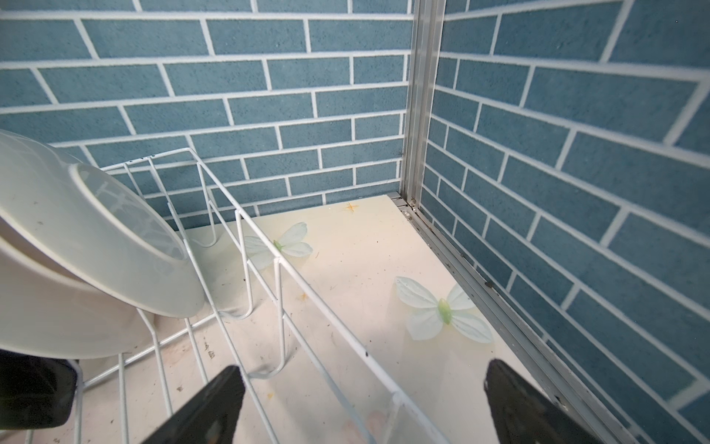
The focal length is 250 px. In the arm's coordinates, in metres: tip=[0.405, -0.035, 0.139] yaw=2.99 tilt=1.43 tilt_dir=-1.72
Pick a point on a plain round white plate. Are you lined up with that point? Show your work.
Plain round white plate: at (70, 208)
Going straight down, the gripper lands: below the picture
Gap right in the picture ≈ -0.191 m
Gap up in the picture ≈ 0.097 m
Picture right, in the arm's axes = (cos(yaw), sin(yaw)) = (cos(2.99), sin(2.99)) = (-0.989, 0.151)
Picture up, in the arm's axes = (-sin(yaw), cos(yaw)) = (-0.151, -0.989)
Move = gap right × picture right + gap up × picture up = -0.191 × (-0.989, 0.151) + 0.097 × (-0.151, -0.989) = (0.174, -0.125) m
Target = tip + move = (0.405, -0.035) + (0.174, -0.125) = (0.579, -0.160) m
Length of the move = √(0.174² + (-0.125)²) = 0.214 m
Lined up (within 0.02 m)? 0.214 ≥ 0.02, so no
